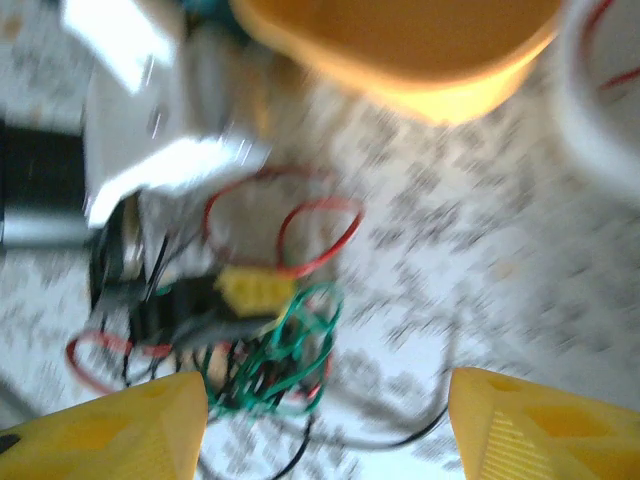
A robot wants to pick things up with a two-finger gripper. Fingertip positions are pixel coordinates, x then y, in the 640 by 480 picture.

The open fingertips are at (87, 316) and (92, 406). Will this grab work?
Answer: Yes

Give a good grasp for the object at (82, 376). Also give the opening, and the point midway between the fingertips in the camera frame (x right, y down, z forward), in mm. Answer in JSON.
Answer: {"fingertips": [[73, 379], [100, 357]], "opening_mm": 32, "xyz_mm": [-173, 94, 283]}

